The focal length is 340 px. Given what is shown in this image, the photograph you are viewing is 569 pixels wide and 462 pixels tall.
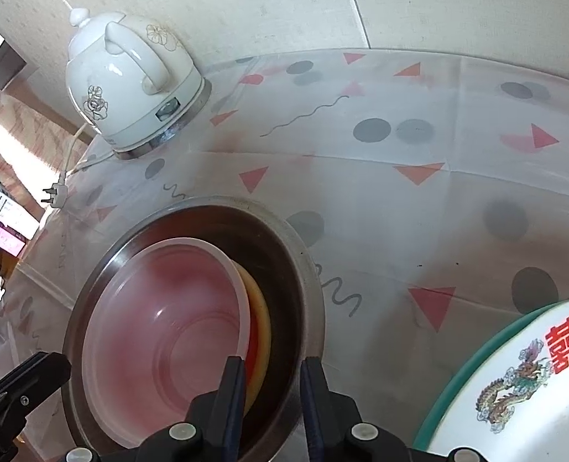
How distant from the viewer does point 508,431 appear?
9.5 cm

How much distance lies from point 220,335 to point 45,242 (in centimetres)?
34.6

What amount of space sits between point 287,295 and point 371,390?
6.8cm

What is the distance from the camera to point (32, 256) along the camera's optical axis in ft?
1.243

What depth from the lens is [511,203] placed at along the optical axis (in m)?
0.184

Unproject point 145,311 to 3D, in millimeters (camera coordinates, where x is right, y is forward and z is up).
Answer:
(-87, 196, -49)

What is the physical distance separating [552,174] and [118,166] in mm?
450

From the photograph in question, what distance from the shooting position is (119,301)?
0.188 meters

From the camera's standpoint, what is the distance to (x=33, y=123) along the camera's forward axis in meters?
0.500

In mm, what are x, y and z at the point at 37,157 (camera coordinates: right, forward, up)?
(-443, 491, 150)

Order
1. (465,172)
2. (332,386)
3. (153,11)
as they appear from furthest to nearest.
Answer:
(153,11) > (465,172) > (332,386)

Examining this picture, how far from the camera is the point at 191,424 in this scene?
75mm

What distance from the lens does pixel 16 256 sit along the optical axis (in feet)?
2.817

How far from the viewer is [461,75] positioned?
266 millimetres

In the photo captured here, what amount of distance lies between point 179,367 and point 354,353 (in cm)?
10.7

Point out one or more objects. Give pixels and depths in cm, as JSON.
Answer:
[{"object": "yellow bowl", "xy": [259, 327], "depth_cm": 14.3}]

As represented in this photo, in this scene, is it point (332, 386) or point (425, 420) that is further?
point (332, 386)

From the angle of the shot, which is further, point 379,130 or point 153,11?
point 153,11
